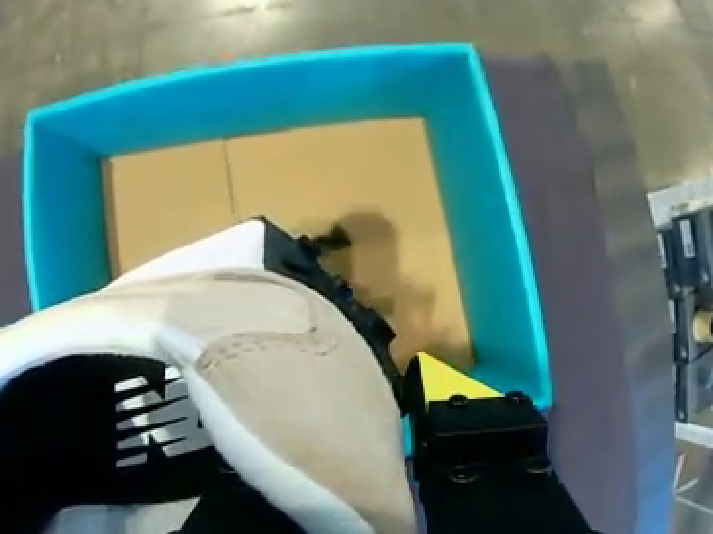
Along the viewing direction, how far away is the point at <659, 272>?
18 in.
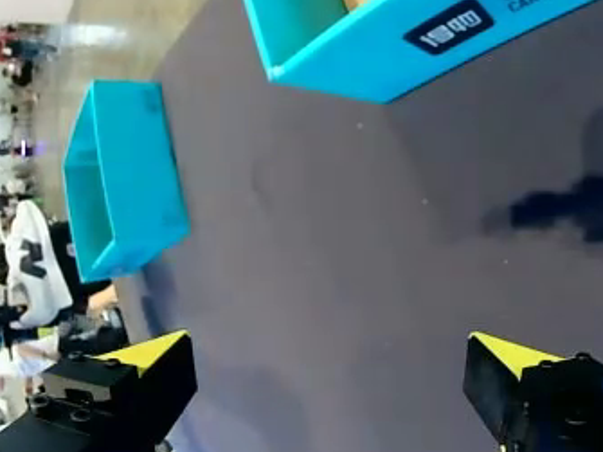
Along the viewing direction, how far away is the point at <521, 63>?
10 in.
